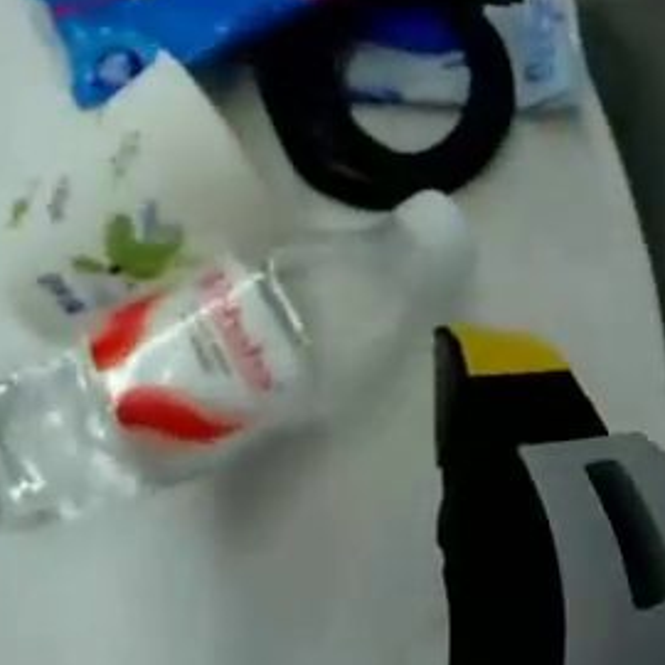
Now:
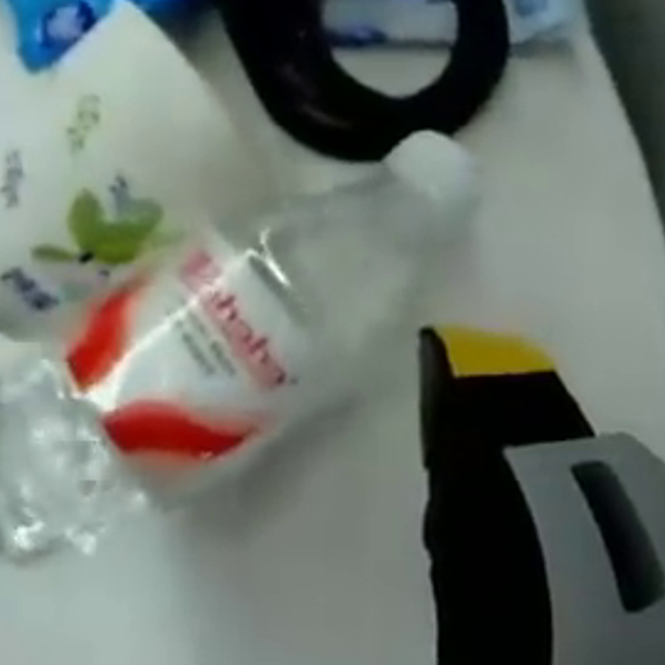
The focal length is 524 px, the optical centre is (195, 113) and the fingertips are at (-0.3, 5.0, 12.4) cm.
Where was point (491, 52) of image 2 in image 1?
[497, 116]
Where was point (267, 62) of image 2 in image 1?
[291, 115]
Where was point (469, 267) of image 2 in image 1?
[462, 310]
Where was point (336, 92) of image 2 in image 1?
[352, 146]
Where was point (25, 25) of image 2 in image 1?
[79, 67]
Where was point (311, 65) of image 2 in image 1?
[331, 120]
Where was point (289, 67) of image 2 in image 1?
[311, 121]
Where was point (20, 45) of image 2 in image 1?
[73, 84]
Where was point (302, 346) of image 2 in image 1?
[291, 358]
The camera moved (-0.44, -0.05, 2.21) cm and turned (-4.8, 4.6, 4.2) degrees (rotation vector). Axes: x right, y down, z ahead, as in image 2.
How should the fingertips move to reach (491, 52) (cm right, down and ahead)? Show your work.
In image 1: (497, 116)
Lens distortion: significant, but it mostly cancels in the depth
With the camera's turn undone = (497, 116) rotated by (4.8, -4.6, -4.2) degrees = (442, 53)
Shift in x = 442 - 491 = -49 px
Pixels from centre = 442 - 195 = 247 px
Depth = (focal length · move right - pixels from centre · move ahead) / shift = (524 · (-0.44) - 247 · 2.21) / (-49) = (-230.56 - 545.87) / (-49) = -776.43 / (-49) = 15.8 cm
Right of the camera ≈ 10.1 cm
Down from the camera ≈ -2.1 cm
From the fingertips = (right, down, depth) - fingertips = (10.1, -2.1, 15.8) - (-0.3, 5.0, 12.4) = (10.4, -7.1, 3.4) cm
Is that point where the fingertips would close? no
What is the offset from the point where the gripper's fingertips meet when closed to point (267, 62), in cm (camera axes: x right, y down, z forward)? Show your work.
In image 1: (291, 115)
Lens distortion: small
With the camera's turn undone = (291, 115) rotated by (4.8, -4.6, -4.2) degrees = (247, 66)
Shift in x = 247 - 267 = -20 px
Pixels from centre = 247 - 195 = 52 px
Depth = (focal length · move right - pixels from centre · move ahead) / shift = (524 · (-0.44) - 52 · 2.21) / (-20) = (-230.56 - 114.92) / (-20) = -345.48 / (-20) = 17.3 cm
Right of the camera = (x - centre x) · depth / focal length = (267 - 195) · 17.3 / 524 = 2.4 cm
Down from the camera = (y - centre y) · depth / focal length = (62 - 113) · 17.3 / 524 = -1.7 cm
From the fingertips = (right, down, depth) - fingertips = (2.4, -1.7, 17.3) - (-0.3, 5.0, 12.4) = (2.7, -6.7, 4.9) cm
Is that point where the fingertips would close? no
